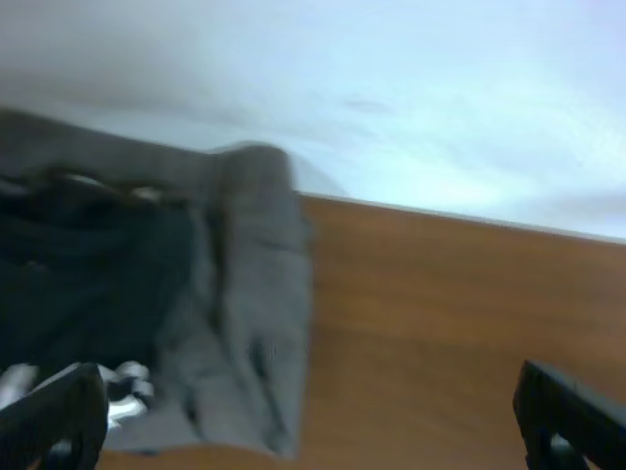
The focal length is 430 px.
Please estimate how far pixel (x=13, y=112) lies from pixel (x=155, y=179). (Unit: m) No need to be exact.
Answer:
~0.15m
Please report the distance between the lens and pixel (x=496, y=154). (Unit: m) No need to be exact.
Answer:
~0.40m
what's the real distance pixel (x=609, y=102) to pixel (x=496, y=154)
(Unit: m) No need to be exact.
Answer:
~0.10m
